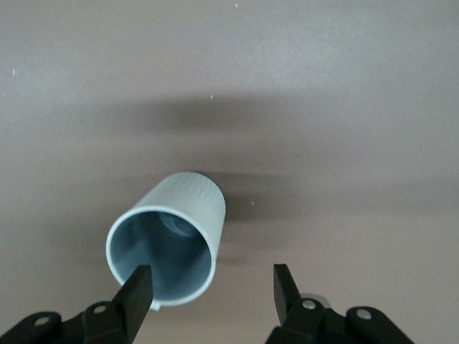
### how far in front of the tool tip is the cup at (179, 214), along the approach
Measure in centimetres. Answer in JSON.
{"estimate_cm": 3.5}

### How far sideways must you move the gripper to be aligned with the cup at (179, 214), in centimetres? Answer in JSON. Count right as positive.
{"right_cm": -2.5}

